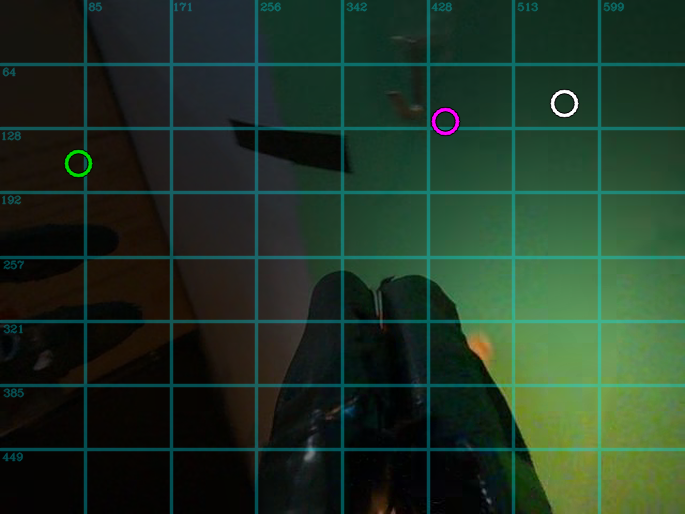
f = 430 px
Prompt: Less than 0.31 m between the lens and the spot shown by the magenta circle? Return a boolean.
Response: true

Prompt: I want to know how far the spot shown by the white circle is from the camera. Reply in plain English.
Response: It's roughly 0.123 m from the lens.

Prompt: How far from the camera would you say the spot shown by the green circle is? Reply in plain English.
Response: That's 0.477 m.

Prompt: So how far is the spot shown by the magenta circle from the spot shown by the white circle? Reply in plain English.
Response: About 0.041 m.

